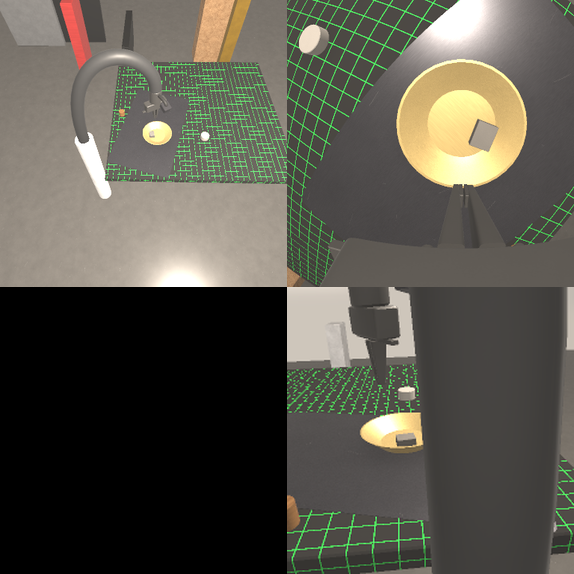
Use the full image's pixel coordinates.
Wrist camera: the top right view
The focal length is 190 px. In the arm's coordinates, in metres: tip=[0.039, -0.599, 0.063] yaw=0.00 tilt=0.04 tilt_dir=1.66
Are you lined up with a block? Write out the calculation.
Block: pixel (483, 135)
Spot straight below the gripper: (458, 150)
Error right in the picture ≈ 0.026 m
Error up in the picture ≈ 0.023 m
Picture right, in the arm's axes = (cos(yaw), sin(yaw)) = (cos(0.00), sin(0.00)) = (1.000, 0.000)
Picture up, in the arm's axes = (-sin(yaw), cos(yaw)) = (0.000, 1.000)
Move = error right * picture right + error up * picture up = 0.026 * (1.000, 0.000) + 0.023 * (0.000, 1.000) = (0.026, 0.023) m
New position = tip + move = (0.039, -0.599) + (0.026, 0.023) = (0.065, -0.576) m
Length of the move = sqrt(0.026^2 + 0.023^2) = 0.035 m
Lined up (within 0.02 m)? 0.035 >= 0.02, so no
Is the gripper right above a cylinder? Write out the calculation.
Cylinder: pixel (313, 40)
Spot straight below the gripper: (458, 150)
Error right in the picture ≈ -0.190 m
Error up in the picture ≈ 0.142 m
Picture right, in the arm's axes = (cos(yaw), sin(yaw)) = (cos(0.00), sin(0.00)) = (1.000, 0.000)
Picture up, in the arm's axes = (-sin(yaw), cos(yaw)) = (0.000, 1.000)
Move = error right * picture right + error up * picture up = -0.190 * (1.000, 0.000) + 0.142 * (0.000, 1.000) = (-0.190, 0.142) m
New position = tip + move = (0.039, -0.599) + (-0.190, 0.142) = (-0.151, -0.457) m
Length of the move = sqrt((-0.190)^2 + 0.142^2) = 0.237 m
Lined up (within 0.02 m)? 0.237 >= 0.02, so no
